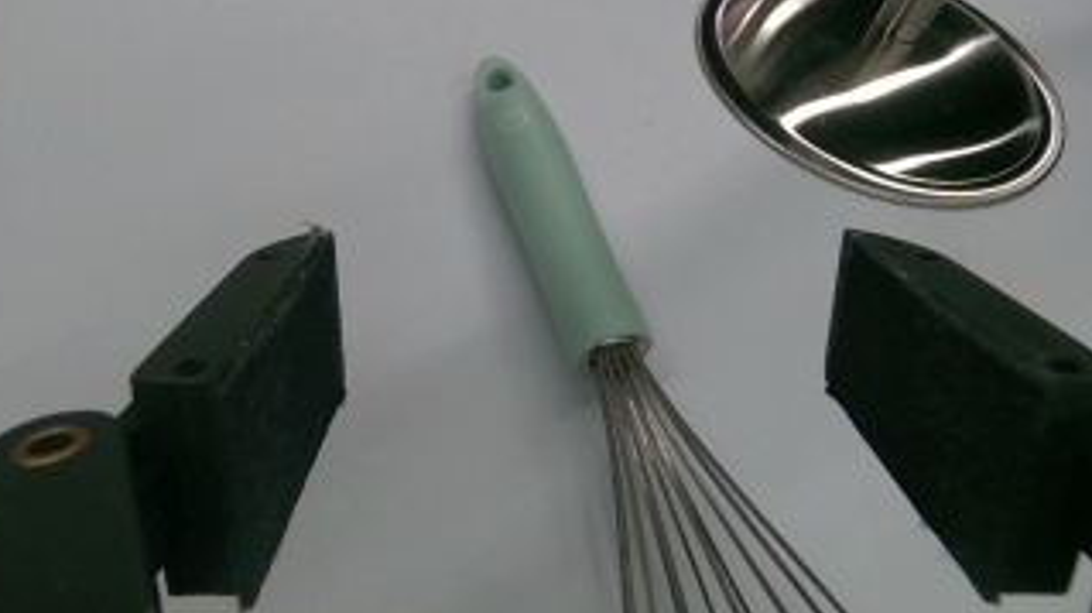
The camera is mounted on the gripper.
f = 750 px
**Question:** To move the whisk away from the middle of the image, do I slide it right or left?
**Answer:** right

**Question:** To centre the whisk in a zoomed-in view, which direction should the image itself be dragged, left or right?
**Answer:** left

